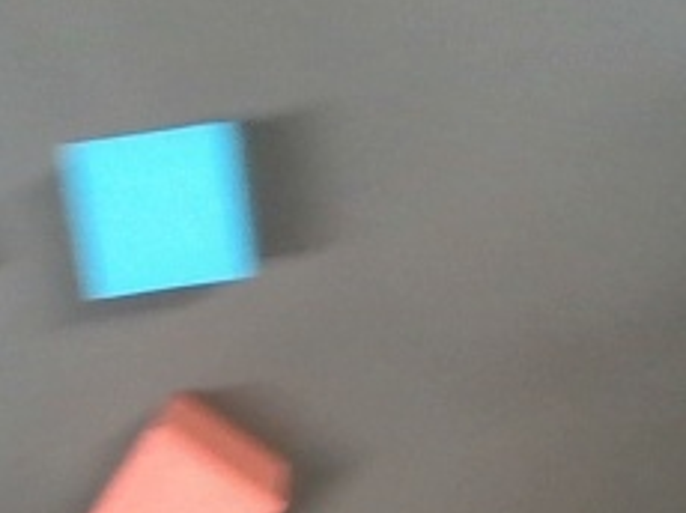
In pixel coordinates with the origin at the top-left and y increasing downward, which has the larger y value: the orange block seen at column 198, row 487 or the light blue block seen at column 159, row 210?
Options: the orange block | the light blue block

the orange block

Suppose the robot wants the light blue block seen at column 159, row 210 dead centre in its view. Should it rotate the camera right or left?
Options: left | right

left

